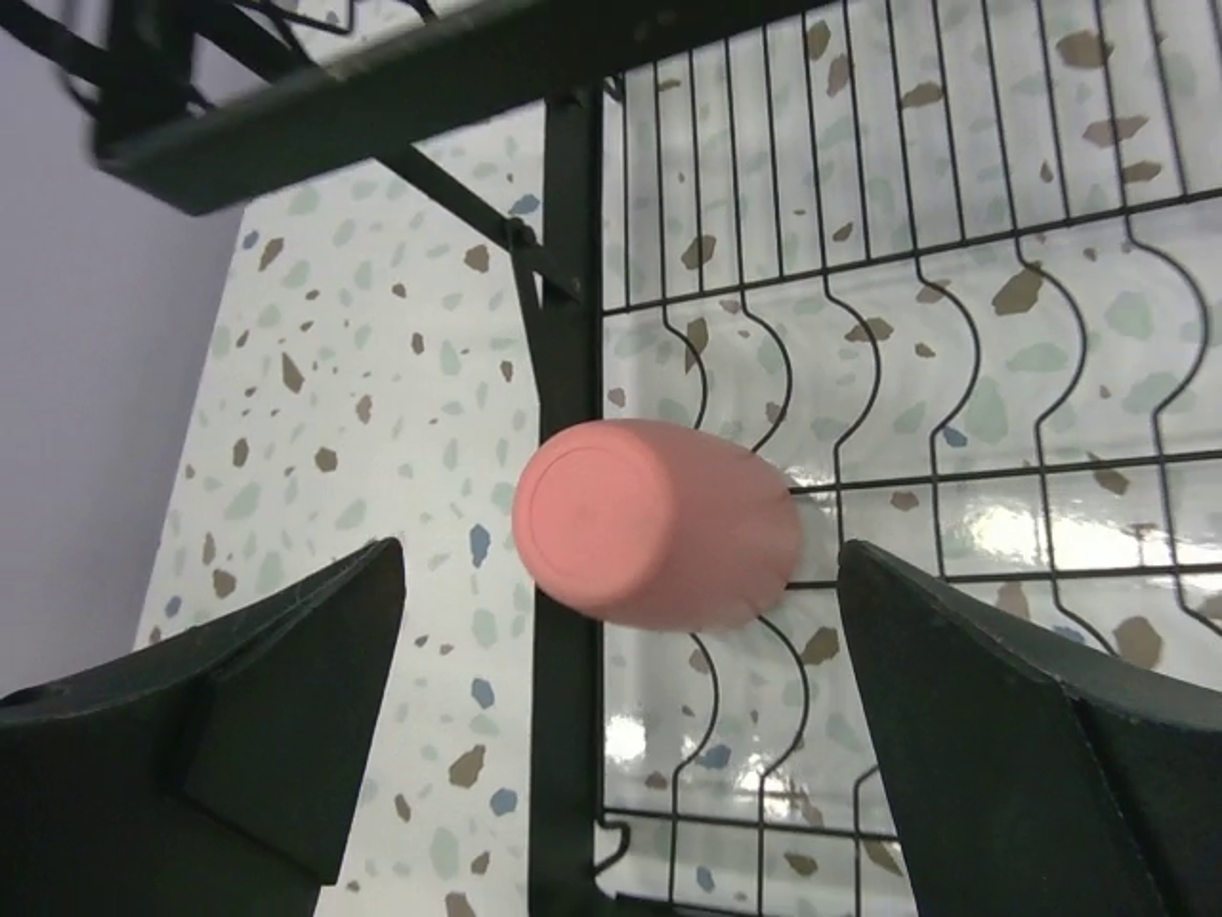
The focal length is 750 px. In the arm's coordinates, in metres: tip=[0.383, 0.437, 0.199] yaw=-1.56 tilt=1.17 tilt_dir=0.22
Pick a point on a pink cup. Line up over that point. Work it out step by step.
Pink cup: pixel (652, 524)
Going straight down, the gripper lands at: (818, 611)
Offset right in the image ≈ -0.015 m
Offset up in the image ≈ 0.016 m
Image right, in the arm's axes = (cos(yaw), sin(yaw)) = (cos(-1.56), sin(-1.56)) = (0.011, -1.000)
Image up, in the arm's axes = (-sin(yaw), cos(yaw)) = (1.000, 0.011)
Move = offset right × image right + offset up × image up = -0.015 × (0.011, -1.000) + 0.016 × (1.000, 0.011) = (0.016, 0.015) m
Goal = tip + move = (0.383, 0.437) + (0.016, 0.015) = (0.399, 0.452) m
Length of the move = √(0.016² + 0.015²) = 0.022 m
Lined up to begin with (within 0.02 m)? 0.022 ≥ 0.02, so no
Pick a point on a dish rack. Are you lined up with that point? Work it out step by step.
Dish rack: pixel (884, 243)
Going straight down, the gripper lands at: (818, 611)
Offset right in the image ≈ 0.040 m
Offset up in the image ≈ 0.155 m
Image right, in the arm's axes = (cos(yaw), sin(yaw)) = (cos(-1.56), sin(-1.56)) = (0.011, -1.000)
Image up, in the arm's axes = (-sin(yaw), cos(yaw)) = (1.000, 0.011)
Move = offset right × image right + offset up × image up = 0.040 × (0.011, -1.000) + 0.155 × (1.000, 0.011) = (0.155, -0.038) m
Goal = tip + move = (0.383, 0.437) + (0.155, -0.038) = (0.538, 0.399) m
Length of the move = √(0.155² + (-0.038)²) = 0.160 m
Lined up (within 0.02 m)? 0.160 ≥ 0.02, so no
